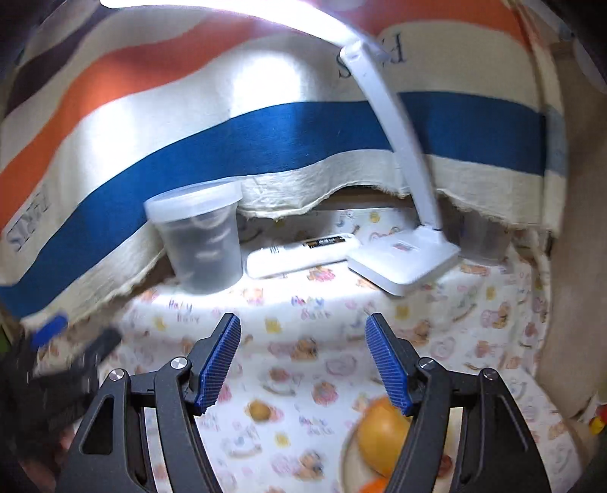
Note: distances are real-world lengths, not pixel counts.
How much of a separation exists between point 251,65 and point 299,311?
0.799 feet

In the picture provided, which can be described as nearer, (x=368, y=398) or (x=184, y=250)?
(x=184, y=250)

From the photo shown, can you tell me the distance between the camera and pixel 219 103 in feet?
0.644

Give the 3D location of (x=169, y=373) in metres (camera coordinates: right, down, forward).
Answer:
(-0.047, 0.041, 0.065)

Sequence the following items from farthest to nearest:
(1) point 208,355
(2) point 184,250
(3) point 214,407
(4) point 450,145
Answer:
(3) point 214,407, (2) point 184,250, (4) point 450,145, (1) point 208,355

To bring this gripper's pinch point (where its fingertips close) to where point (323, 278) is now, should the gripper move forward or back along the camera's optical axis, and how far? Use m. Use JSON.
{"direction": "forward", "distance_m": 0.113}

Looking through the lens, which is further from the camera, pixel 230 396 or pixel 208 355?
pixel 230 396

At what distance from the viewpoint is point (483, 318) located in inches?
8.84

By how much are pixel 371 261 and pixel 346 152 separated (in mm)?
139

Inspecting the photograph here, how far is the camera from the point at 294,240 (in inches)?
12.14

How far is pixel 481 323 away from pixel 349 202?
0.244 meters

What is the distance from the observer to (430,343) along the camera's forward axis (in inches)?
9.33

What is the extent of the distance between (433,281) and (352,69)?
21.8cm

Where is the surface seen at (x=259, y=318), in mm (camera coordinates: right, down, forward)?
(-43, 61, 218)

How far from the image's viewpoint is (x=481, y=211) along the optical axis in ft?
0.578

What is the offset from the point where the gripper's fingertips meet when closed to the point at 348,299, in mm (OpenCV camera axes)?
(42, 6, 89)

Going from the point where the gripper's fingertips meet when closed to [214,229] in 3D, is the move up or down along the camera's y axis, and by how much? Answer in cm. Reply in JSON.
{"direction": "up", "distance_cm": 6.1}

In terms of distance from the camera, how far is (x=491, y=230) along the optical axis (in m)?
0.217

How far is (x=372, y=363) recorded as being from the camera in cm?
24.2

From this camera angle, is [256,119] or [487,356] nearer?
[256,119]

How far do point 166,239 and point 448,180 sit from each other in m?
0.286

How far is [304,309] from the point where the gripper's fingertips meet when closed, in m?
0.090

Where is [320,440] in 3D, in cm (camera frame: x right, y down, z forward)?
(1.8, 20.3, 19.7)

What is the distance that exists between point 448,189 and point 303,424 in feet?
0.990

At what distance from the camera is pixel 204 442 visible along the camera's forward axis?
0.187 m

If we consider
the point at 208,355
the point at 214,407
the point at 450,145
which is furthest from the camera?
the point at 214,407

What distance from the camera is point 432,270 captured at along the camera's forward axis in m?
0.209
